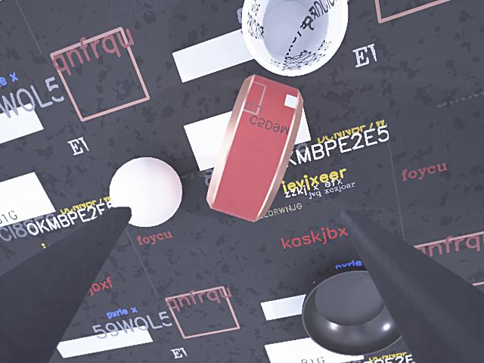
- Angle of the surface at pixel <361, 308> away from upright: 90°
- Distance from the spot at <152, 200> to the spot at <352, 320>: 8.1 inches
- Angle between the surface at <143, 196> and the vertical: 68°
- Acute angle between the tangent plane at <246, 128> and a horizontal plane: 28°
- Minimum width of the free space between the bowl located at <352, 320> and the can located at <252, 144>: 3.3 inches
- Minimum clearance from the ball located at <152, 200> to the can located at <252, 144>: 1.0 inches
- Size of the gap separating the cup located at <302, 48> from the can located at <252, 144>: 0.2 inches
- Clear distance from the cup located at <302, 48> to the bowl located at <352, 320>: 6.0 inches
